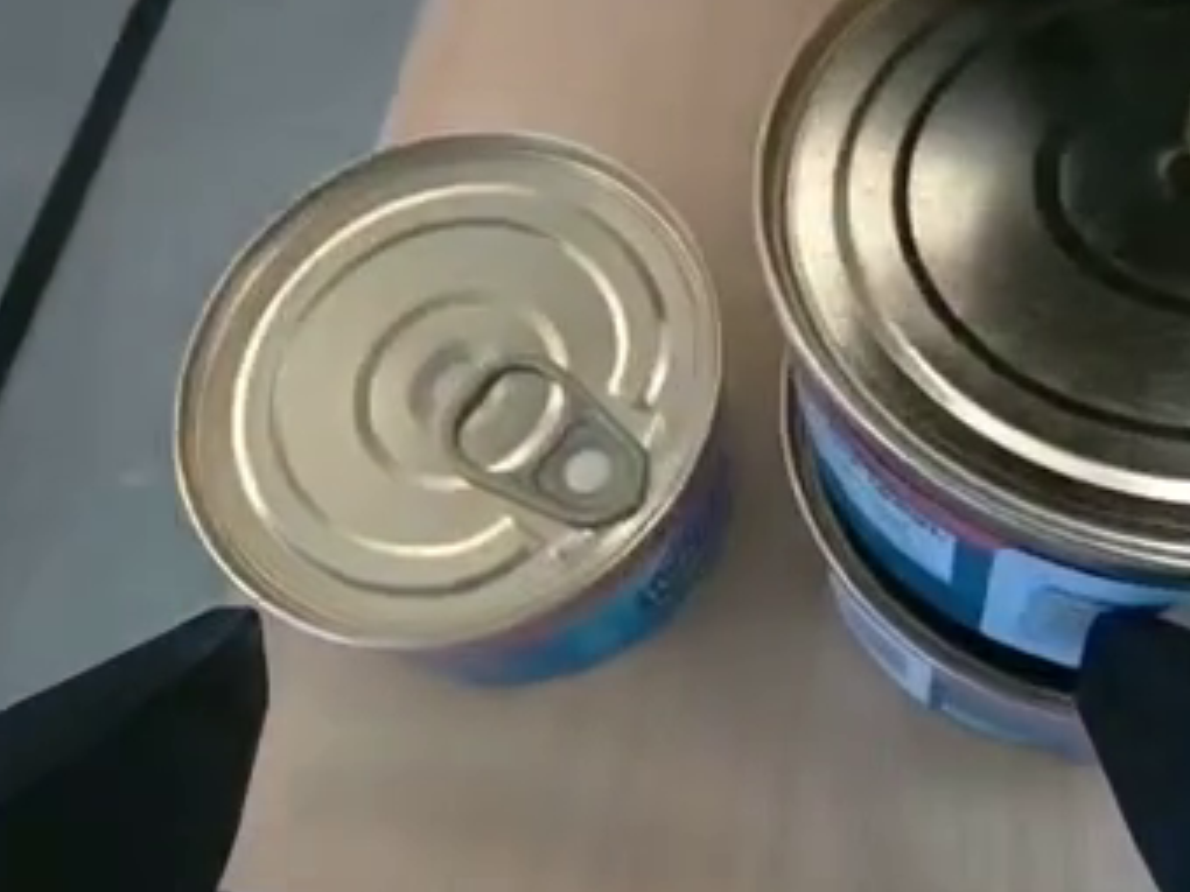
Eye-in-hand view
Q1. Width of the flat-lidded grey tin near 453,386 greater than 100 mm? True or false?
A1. False

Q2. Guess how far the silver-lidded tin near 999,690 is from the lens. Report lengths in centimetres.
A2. About 14.2 cm

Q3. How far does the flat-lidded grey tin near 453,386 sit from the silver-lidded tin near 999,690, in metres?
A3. About 0.083 m

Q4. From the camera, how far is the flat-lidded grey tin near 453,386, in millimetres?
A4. About 162 mm

